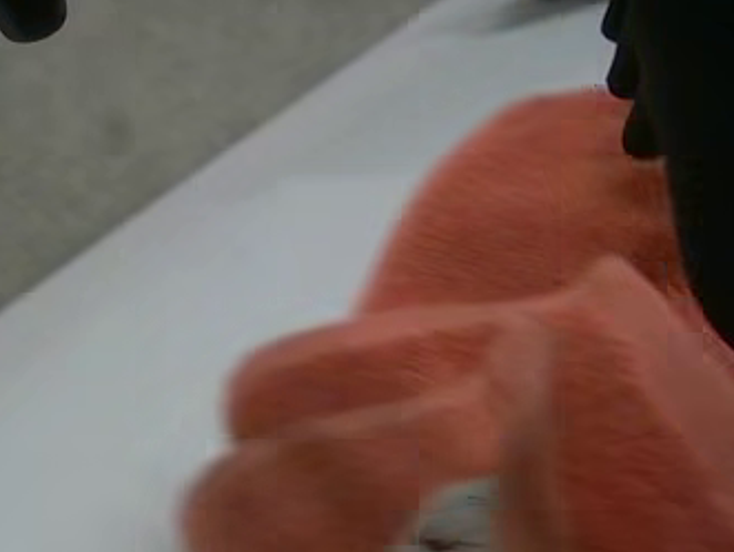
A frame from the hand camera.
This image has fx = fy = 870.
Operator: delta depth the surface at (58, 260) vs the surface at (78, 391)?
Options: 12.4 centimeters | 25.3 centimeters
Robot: 25.3 centimeters
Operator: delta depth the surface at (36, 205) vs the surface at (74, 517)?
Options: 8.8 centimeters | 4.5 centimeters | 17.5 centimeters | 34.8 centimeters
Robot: 34.8 centimeters
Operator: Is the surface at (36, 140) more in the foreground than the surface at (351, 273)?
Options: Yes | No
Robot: No
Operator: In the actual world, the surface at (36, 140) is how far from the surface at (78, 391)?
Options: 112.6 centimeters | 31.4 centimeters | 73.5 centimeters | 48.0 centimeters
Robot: 31.4 centimeters
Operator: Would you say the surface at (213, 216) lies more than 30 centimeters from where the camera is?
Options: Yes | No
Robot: Yes
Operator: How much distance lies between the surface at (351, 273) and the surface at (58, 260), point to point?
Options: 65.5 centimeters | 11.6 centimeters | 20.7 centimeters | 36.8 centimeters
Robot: 36.8 centimeters
